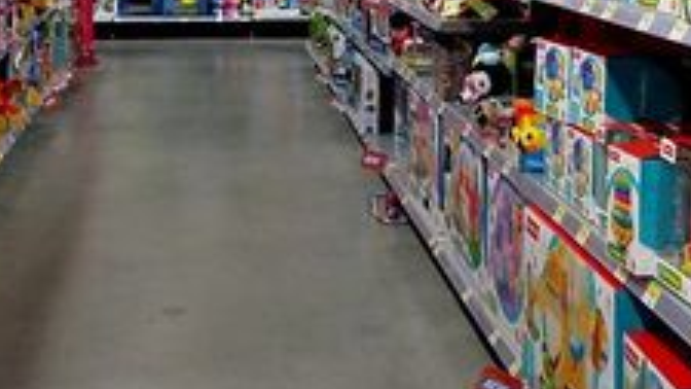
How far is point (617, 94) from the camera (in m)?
2.75
